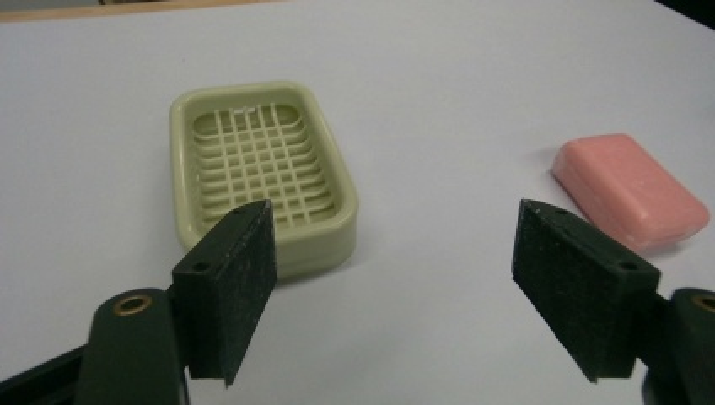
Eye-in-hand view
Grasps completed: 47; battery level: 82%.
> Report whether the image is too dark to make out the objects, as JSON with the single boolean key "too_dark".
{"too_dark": false}
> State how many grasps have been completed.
47 grasps have been completed.
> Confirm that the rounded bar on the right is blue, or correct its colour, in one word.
Pink
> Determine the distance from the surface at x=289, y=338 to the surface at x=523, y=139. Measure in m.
0.220 meters
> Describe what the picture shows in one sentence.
A pale green soap dish with a grid inside and a pink bar of soap sit on a white surface, with two dark gripper fingers in the foreground.
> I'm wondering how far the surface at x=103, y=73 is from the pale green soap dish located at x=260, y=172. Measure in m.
0.174 meters
